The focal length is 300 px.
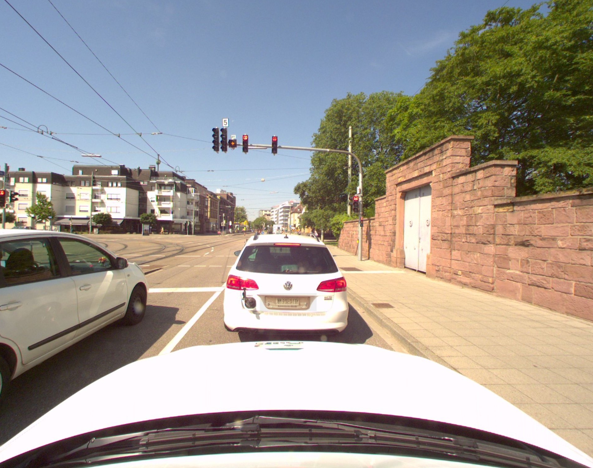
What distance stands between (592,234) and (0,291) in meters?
7.25

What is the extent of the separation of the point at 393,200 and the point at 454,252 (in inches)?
178

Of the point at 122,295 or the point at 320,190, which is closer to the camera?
the point at 122,295

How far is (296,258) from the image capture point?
397cm

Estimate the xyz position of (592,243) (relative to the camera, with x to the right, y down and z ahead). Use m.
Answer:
(4.35, 0.13, 4.77)

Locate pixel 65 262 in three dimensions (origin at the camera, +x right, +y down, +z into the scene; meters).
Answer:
(-2.67, 0.33, 3.28)

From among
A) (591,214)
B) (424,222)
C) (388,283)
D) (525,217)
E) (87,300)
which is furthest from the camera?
(424,222)

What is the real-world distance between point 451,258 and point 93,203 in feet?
238

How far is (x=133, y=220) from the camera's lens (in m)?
66.7

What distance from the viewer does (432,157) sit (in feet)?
30.0

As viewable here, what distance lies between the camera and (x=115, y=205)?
62.2 metres

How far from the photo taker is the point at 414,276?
945 centimetres

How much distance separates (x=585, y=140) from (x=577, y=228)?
11688mm

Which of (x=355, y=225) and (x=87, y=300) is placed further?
(x=355, y=225)

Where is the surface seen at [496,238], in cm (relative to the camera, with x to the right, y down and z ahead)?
(420, 9, 667)

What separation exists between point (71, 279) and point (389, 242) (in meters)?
11.3

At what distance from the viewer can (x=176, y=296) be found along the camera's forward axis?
21.6 feet

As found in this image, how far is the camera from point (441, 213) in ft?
28.5

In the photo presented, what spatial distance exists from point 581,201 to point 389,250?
778cm

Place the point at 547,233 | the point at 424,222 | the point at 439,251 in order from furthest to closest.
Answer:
the point at 424,222
the point at 439,251
the point at 547,233

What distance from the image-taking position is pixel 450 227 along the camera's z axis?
825 centimetres

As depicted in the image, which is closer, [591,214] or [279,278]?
[279,278]

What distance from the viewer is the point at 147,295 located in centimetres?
505
